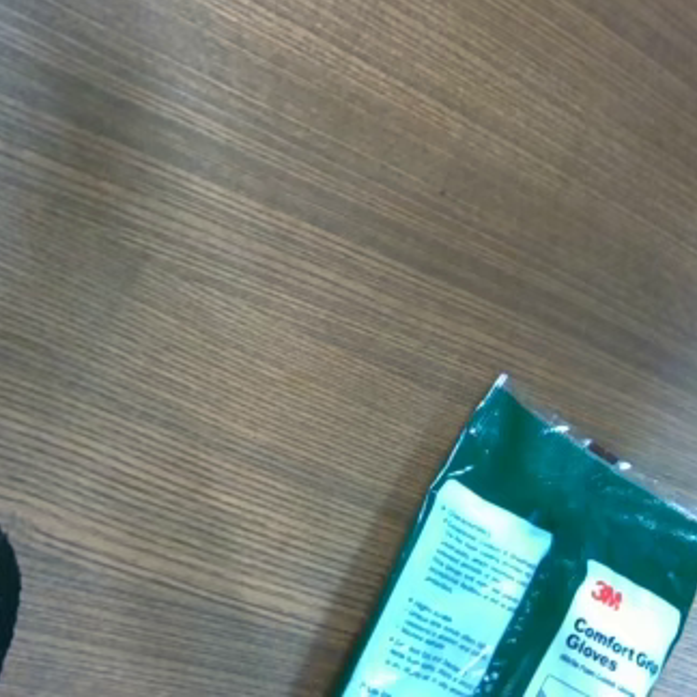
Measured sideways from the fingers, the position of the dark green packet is 6.4 centimetres to the right.
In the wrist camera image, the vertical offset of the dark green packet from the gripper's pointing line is 14.3 centimetres down.
